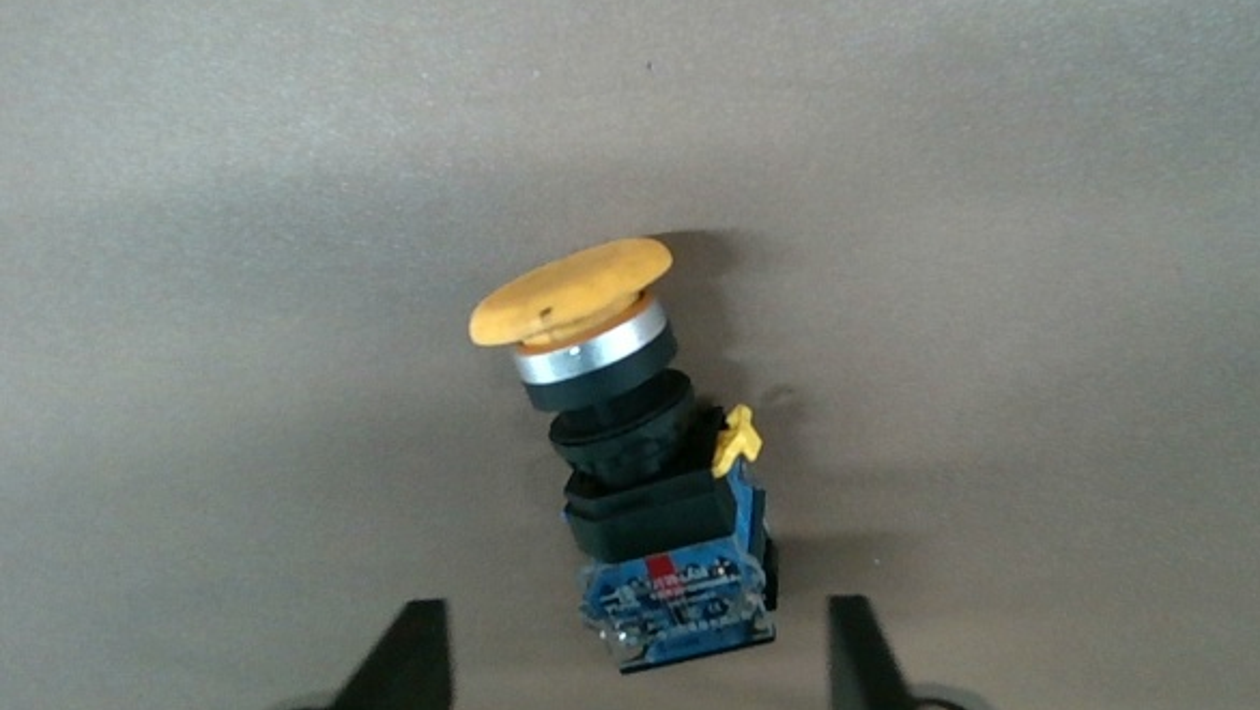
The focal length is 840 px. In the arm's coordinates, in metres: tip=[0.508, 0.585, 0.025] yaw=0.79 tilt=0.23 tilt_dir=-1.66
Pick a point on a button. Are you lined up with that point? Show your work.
Button: at (628, 459)
Going straight down, the gripper lands at: (638, 624)
Offset right in the image ≈ 0.002 m
Offset up in the image ≈ 0.042 m
Image right, in the arm's axes = (cos(yaw), sin(yaw)) = (cos(0.79), sin(0.79)) = (0.704, 0.710)
Image up, in the arm's axes = (-sin(yaw), cos(yaw)) = (-0.710, 0.704)
Move = offset right × image right + offset up × image up = 0.002 × (0.704, 0.710) + 0.042 × (-0.710, 0.704) = (-0.028, 0.031) m
Goal = tip + move = (0.508, 0.585) + (-0.028, 0.031) = (0.480, 0.616) m
Length of the move = √((-0.028)² + 0.031²) = 0.042 m
Lined up (within 0.02 m)? 0.042 ≥ 0.02, so no
